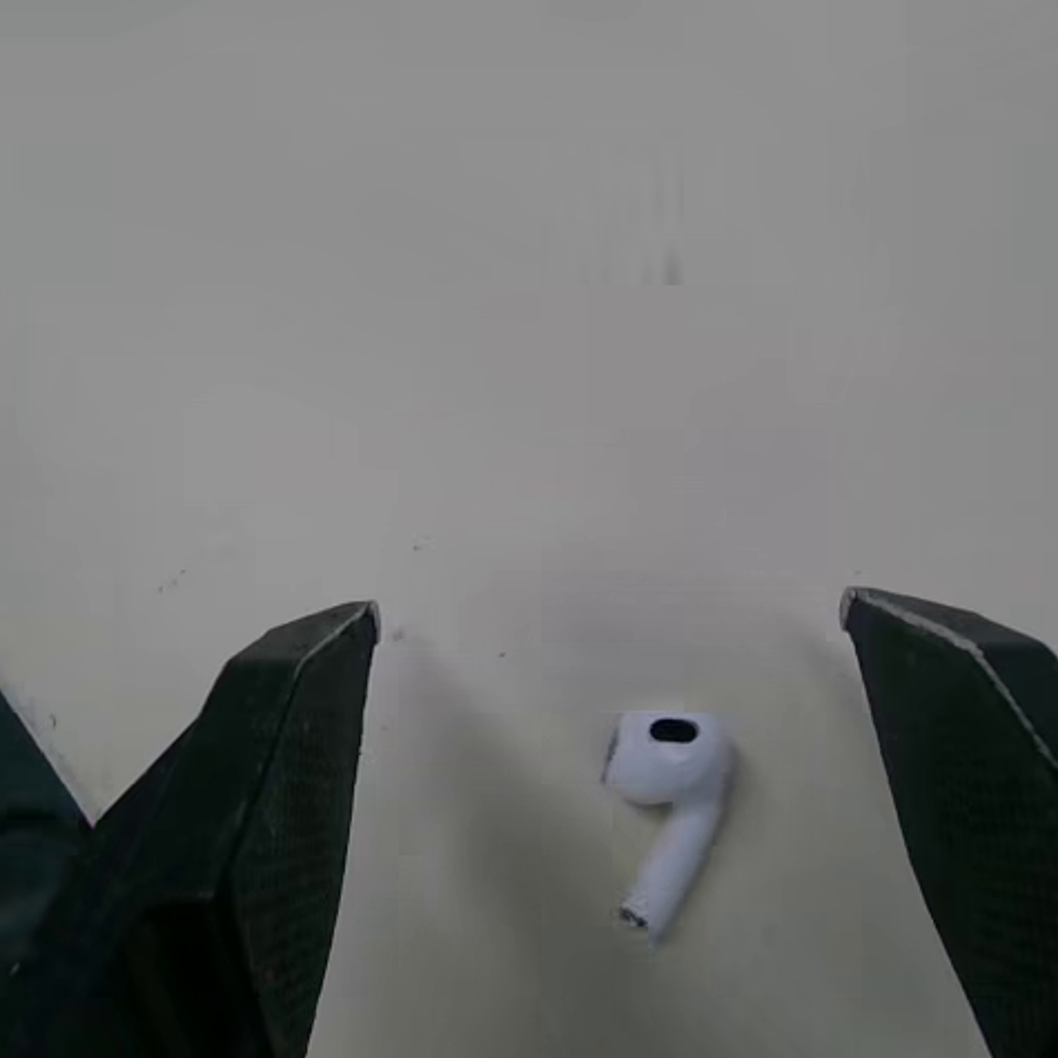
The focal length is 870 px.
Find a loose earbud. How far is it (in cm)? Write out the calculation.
Pixel: (669, 787)
Edge pixels: (668, 711), (668, 929)
Span in the image = 929 - 711 = 218 px
Actual span ≈ 2.8 cm
Distance = focal length · actual span / span in the image = 870 · 2.8 / 218 = 11.2 cm
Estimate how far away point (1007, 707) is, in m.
0.07
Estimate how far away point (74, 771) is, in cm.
12.8
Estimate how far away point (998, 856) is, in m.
0.07
